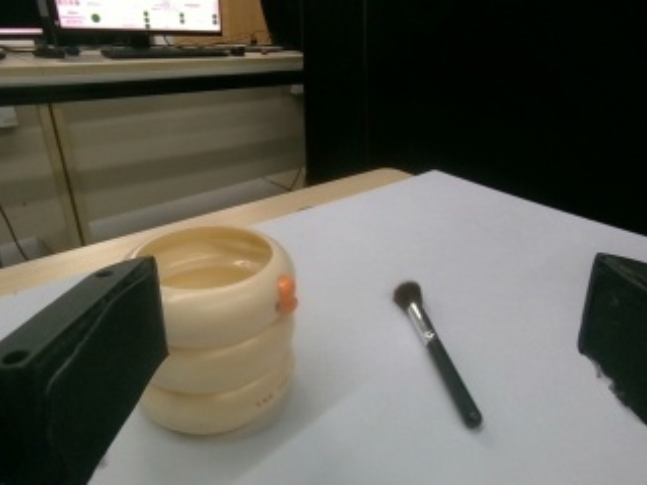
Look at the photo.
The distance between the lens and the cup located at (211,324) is 22.1 centimetres.
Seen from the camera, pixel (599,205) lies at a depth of 99.7 centimetres.
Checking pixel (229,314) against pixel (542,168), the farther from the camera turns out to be pixel (542,168).
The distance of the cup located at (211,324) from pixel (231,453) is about 8.5 centimetres.
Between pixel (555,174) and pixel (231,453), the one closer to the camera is pixel (231,453).
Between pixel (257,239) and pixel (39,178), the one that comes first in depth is pixel (257,239).
